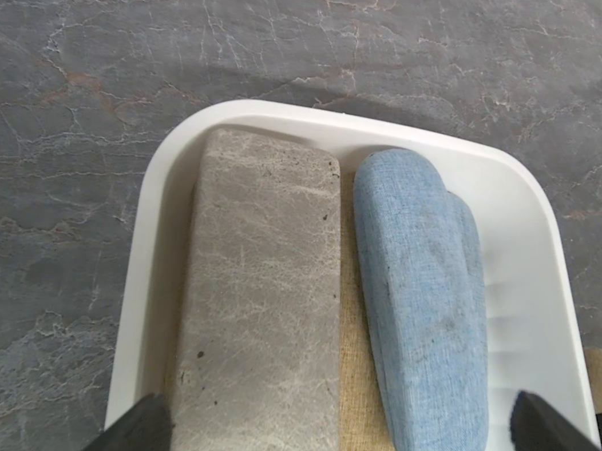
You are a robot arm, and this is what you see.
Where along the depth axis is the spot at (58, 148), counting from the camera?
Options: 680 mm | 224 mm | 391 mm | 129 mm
224 mm

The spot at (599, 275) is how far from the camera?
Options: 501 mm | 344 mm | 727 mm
344 mm

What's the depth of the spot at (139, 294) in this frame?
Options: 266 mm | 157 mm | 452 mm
157 mm

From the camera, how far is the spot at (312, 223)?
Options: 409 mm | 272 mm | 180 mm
180 mm

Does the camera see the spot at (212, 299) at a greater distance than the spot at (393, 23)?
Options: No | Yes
No

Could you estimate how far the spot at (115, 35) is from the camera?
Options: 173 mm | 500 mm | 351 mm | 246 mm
246 mm

